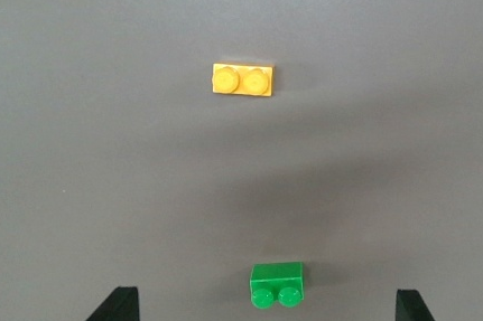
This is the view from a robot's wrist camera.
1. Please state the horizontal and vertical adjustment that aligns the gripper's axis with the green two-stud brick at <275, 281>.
It's 16 millimetres left and 143 millimetres down.
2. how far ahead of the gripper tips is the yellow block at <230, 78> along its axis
Estimated 300 millimetres.
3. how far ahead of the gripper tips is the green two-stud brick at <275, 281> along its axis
Estimated 340 millimetres.
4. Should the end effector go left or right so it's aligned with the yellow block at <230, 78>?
Pretty sure it's left.
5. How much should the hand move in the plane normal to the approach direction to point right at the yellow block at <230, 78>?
Go 60 millimetres left and 95 millimetres up.
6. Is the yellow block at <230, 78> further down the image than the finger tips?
No.
